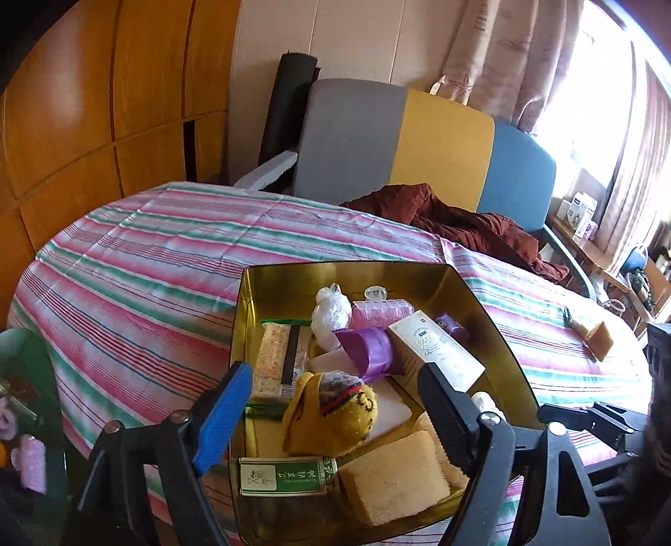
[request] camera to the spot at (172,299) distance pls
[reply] ~0.296 m.
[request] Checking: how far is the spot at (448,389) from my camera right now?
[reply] ~0.089 m.
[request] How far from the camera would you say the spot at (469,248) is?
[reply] ~0.573 m.
